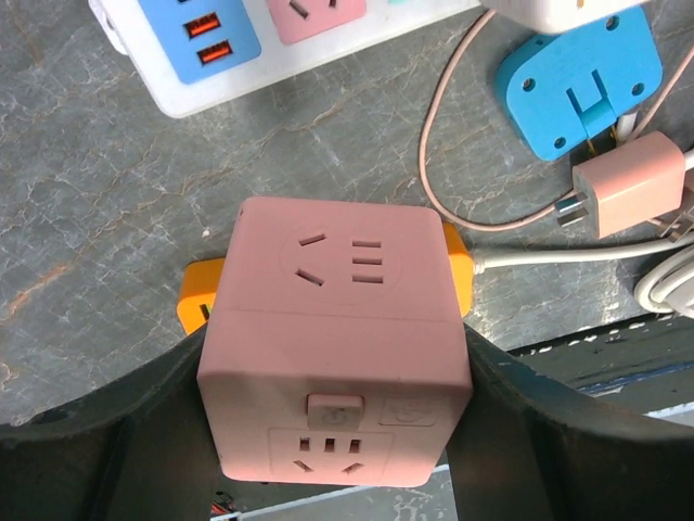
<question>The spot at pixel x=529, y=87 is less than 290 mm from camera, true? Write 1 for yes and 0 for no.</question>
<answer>1</answer>
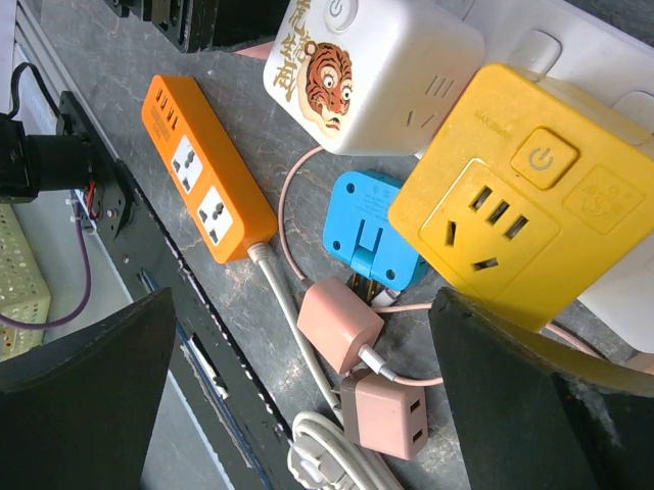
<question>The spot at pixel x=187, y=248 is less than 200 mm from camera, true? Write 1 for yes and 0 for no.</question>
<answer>0</answer>
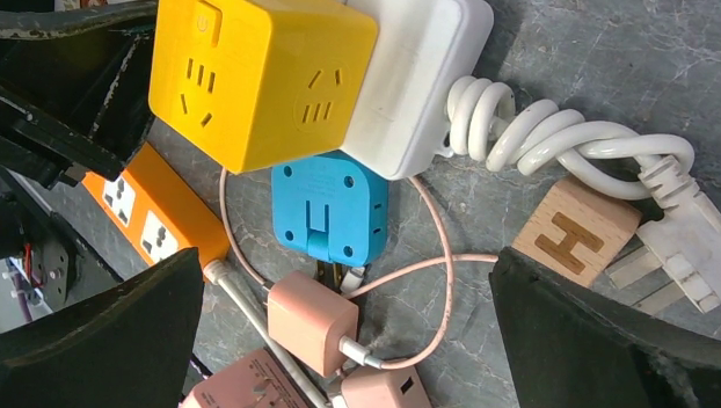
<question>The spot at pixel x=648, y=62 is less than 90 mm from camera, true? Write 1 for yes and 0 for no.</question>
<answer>0</answer>
